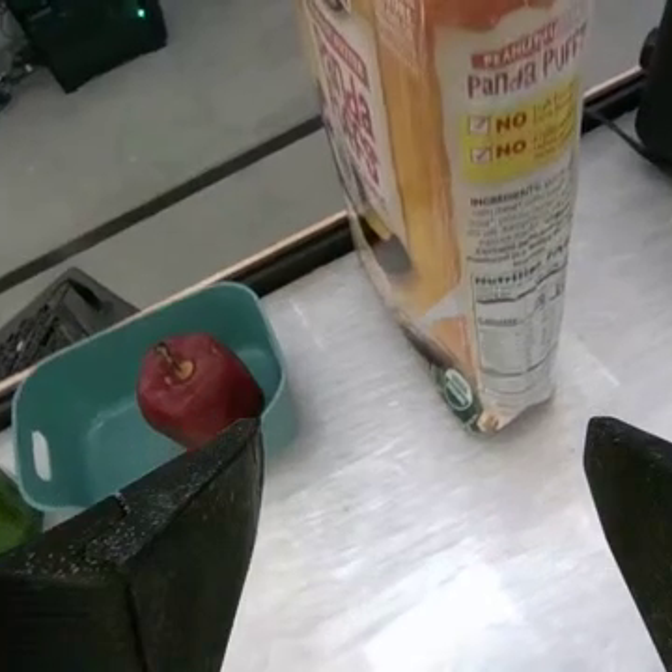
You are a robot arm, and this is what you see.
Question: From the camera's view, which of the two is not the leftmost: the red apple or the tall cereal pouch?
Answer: The tall cereal pouch

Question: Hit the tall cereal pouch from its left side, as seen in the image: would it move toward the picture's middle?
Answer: No

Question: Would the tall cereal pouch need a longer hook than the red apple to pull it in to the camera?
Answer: No

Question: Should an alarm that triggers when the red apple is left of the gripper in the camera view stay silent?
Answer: No

